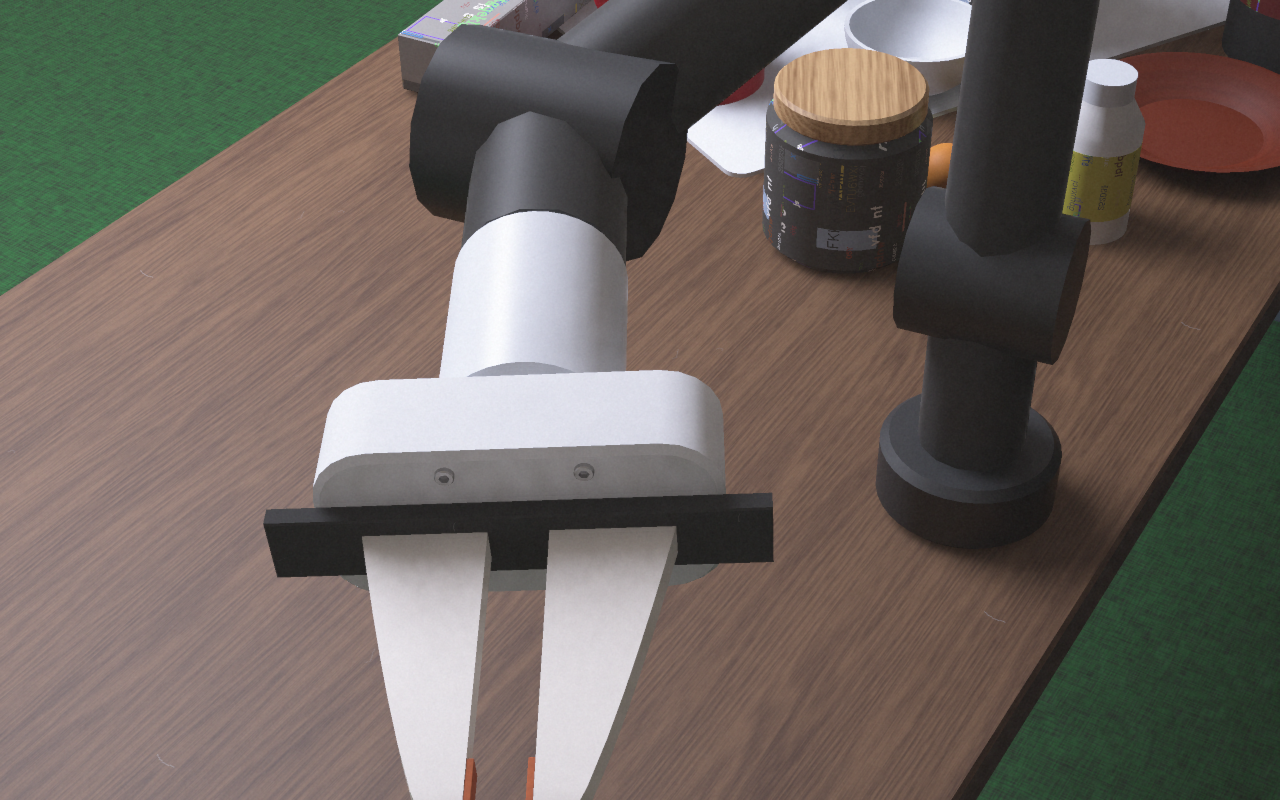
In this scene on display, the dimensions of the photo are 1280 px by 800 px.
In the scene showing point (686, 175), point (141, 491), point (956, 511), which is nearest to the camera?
point (956, 511)

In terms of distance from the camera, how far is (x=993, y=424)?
0.827m

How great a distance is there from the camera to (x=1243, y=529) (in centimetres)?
199.6

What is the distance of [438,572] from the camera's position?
45.3 centimetres

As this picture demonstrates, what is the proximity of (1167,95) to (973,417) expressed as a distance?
0.431 metres

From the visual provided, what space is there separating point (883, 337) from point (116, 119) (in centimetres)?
195.5

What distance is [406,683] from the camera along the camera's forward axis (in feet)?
1.405

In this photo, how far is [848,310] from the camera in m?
1.000

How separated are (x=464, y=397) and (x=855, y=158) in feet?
1.781

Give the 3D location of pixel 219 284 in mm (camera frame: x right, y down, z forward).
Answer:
(-228, -63, 1024)

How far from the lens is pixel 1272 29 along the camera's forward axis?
1.174 m

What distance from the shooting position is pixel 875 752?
761 mm

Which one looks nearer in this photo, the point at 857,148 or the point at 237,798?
the point at 237,798

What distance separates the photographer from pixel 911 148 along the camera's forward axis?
0.983 metres

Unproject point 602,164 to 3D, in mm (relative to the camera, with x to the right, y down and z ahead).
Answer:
(-11, -70, 560)

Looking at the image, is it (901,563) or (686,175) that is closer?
(901,563)

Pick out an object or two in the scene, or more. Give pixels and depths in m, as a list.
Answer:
- bottle (1106, 150): 1.008 m
- plate (1207, 113): 1.150 m

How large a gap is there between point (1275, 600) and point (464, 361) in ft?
5.239
